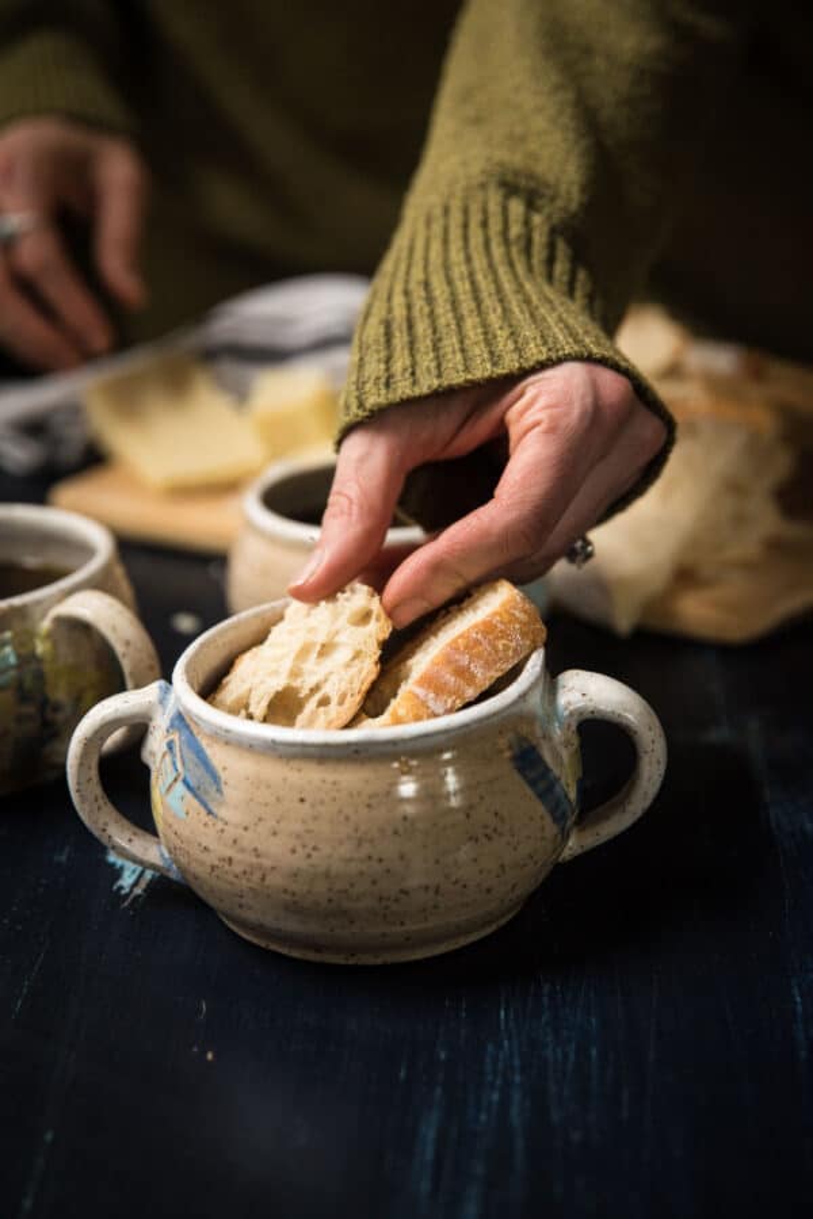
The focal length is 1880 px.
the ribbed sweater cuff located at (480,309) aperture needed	0.080 metres
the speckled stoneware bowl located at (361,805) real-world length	0.165 metres
